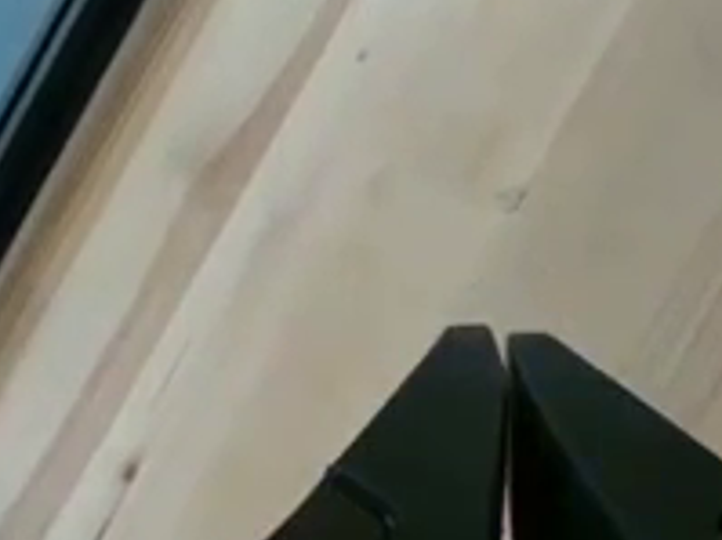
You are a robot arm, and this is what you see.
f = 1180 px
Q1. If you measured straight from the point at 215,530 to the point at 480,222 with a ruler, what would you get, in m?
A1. ~0.109 meters.

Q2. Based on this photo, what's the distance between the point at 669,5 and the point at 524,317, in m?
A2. ~0.079 meters.

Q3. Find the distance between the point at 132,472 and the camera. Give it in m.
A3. ~0.342 meters.

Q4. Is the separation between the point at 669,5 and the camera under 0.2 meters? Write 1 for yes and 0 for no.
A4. 0

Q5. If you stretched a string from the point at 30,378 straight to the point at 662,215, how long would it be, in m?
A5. ~0.223 meters.

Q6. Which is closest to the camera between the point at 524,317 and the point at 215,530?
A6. The point at 524,317.

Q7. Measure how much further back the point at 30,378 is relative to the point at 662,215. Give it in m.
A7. ~0.134 meters.

